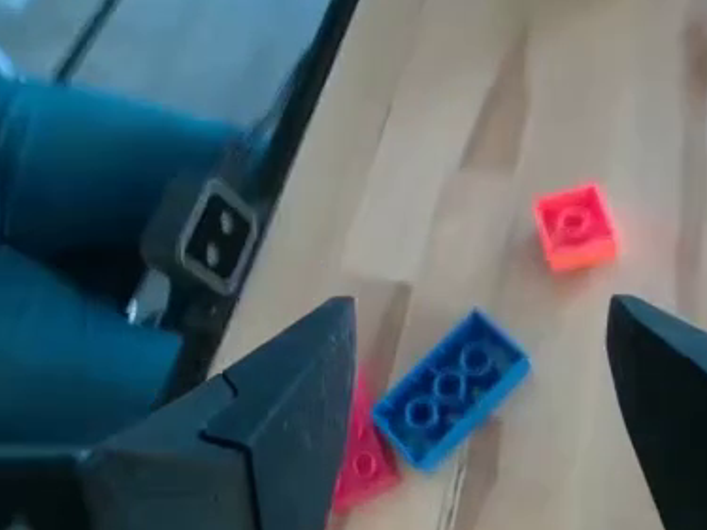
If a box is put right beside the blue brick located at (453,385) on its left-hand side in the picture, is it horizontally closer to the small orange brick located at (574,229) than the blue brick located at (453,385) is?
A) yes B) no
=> B
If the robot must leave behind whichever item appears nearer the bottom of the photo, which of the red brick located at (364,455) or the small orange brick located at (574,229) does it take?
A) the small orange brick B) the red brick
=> A
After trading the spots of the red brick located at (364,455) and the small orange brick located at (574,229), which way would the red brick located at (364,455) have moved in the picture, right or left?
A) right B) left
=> A
